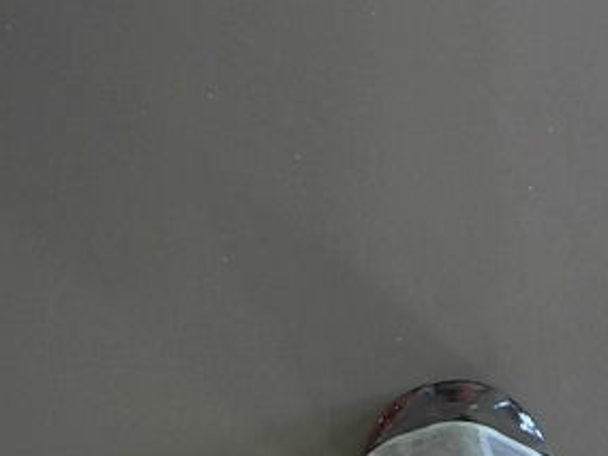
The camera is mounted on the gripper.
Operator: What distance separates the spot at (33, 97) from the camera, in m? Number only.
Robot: 0.373
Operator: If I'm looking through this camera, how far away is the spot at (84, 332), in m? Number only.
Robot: 0.366
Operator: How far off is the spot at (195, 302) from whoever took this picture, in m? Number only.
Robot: 0.361
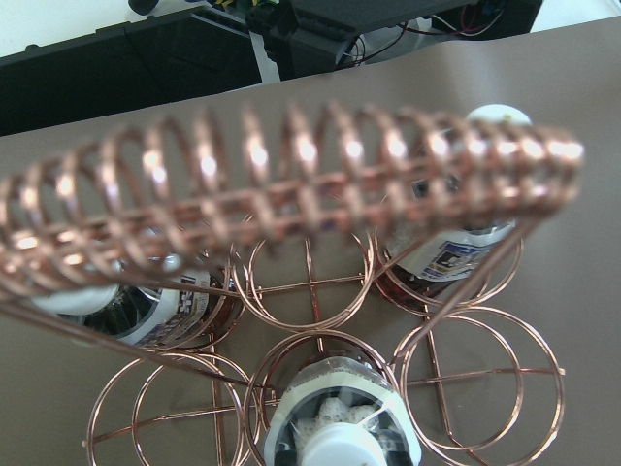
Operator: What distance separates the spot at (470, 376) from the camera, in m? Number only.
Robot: 0.353
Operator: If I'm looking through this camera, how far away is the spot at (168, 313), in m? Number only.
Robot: 0.214
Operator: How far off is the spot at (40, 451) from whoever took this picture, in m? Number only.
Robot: 0.354
